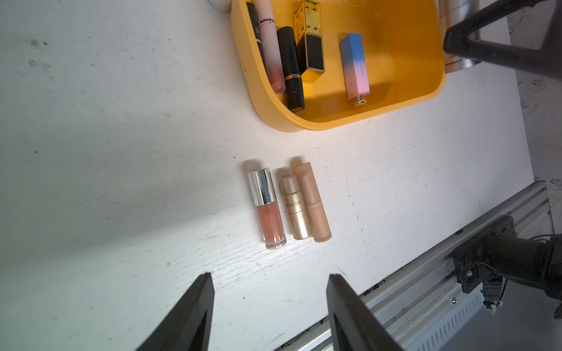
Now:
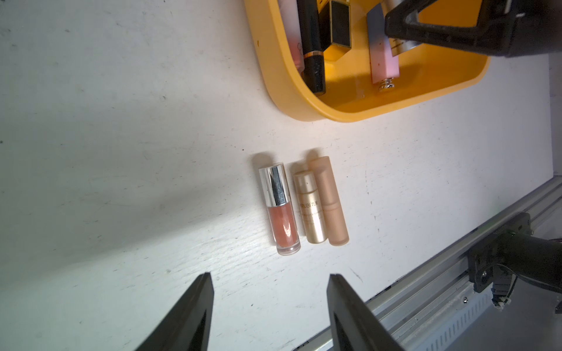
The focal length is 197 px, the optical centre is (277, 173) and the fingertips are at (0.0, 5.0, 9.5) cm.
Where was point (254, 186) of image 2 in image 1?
[244, 189]
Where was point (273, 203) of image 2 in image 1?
[260, 203]
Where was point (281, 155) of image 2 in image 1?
[268, 162]
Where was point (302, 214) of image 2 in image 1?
[288, 213]
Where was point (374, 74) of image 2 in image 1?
[349, 91]
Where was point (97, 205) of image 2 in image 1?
[109, 204]
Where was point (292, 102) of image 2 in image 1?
[275, 116]
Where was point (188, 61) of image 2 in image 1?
[187, 85]
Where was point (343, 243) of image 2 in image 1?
[326, 239]
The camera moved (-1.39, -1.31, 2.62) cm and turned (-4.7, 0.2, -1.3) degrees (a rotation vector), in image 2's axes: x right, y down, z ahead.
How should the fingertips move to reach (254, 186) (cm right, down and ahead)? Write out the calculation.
Same point in image 1: (244, 189)
Lens distortion: small
Corrected for the turn = (244, 189) rotated by (4.7, -0.2, 1.3) degrees = (243, 172)
Parallax in y = 172 - 186 = -14 px
Pixels from centre = 172 - 173 = -1 px
Depth = (focal length * move down - pixels from centre * move ahead) / parallax = (197 * (-1.31) - (-1) * 2.62) / (-14) = (-258.07 - (-2.62)) / (-14) = -255.45 / (-14) = 18.2 cm
Right of the camera = (x - centre x) * depth / focal length = (254 - 277) * 18.2 / 197 = -2.1 cm
Down from the camera = (y - centre y) * depth / focal length = (186 - 173) * 18.2 / 197 = 1.2 cm
From the fingertips = (right, down, depth) - fingertips = (-2.1, 1.2, 18.2) - (0.0, 5.0, 9.5) = (-2.1, -3.8, 8.7) cm
Between the fingers? no
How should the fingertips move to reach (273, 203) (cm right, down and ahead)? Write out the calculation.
Same point in image 1: (260, 203)
Lens distortion: small
Corrected for the turn = (260, 203) rotated by (4.7, -0.2, 1.3) degrees = (259, 186)
Parallax in y = 186 - 203 = -17 px
Pixels from centre = 186 - 173 = 13 px
Depth = (focal length * move down - pixels from centre * move ahead) / parallax = (197 * (-1.31) - 13 * 2.62) / (-17) = (-258.07 - 34.06) / (-17) = -292.13 / (-17) = 17.2 cm
Right of the camera = (x - centre x) * depth / focal length = (273 - 277) * 17.2 / 197 = -0.3 cm
Down from the camera = (y - centre y) * depth / focal length = (203 - 173) * 17.2 / 197 = 2.6 cm
From the fingertips = (right, down, depth) - fingertips = (-0.3, 2.6, 17.2) - (0.0, 5.0, 9.5) = (-0.3, -2.4, 7.7) cm
Between the fingers? no
